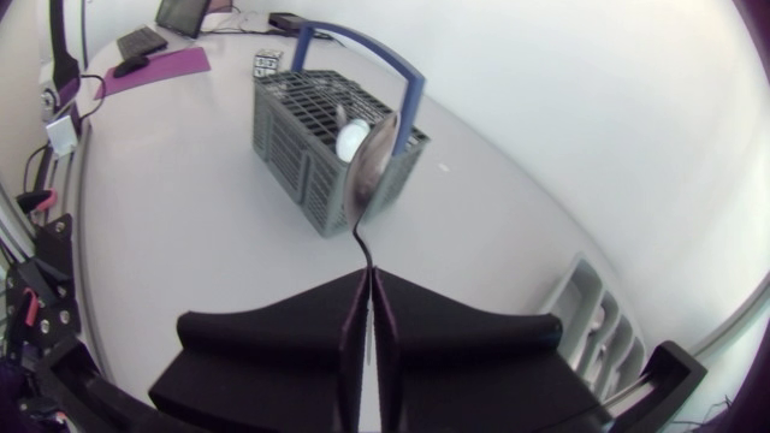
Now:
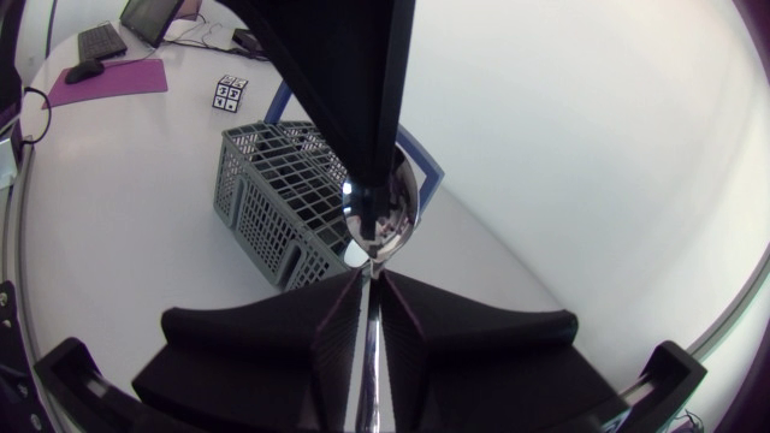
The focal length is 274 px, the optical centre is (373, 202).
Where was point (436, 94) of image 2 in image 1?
[463, 46]
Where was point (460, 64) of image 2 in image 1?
[480, 15]
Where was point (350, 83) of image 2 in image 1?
moved
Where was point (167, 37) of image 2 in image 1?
[205, 29]
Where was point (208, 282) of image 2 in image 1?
[243, 202]
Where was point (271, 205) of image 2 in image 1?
[290, 126]
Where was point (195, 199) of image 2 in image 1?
[237, 144]
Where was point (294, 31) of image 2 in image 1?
moved
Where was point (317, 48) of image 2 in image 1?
moved
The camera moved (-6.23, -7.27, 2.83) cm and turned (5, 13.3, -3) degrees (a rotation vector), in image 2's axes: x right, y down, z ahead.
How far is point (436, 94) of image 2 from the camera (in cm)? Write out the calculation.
Match in image 1: (463, 46)
Lens distortion: too large to triangulate
Depth ≈ 71.4 cm
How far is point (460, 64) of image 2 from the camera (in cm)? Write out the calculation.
Match in image 1: (480, 15)
Lens distortion: too large to triangulate
Depth ≈ 65.3 cm
